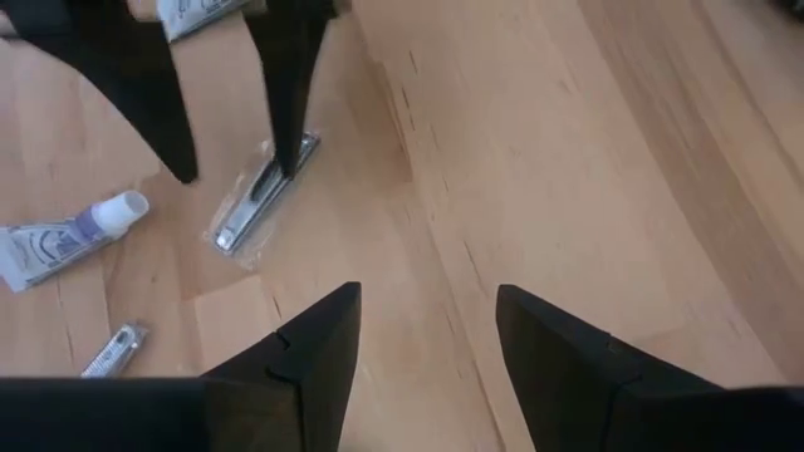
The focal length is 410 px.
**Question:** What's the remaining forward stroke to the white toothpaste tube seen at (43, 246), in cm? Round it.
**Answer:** Still 11 cm.

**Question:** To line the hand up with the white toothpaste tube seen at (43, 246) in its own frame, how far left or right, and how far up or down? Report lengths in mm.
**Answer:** It's 203 mm to the left and 30 mm down.

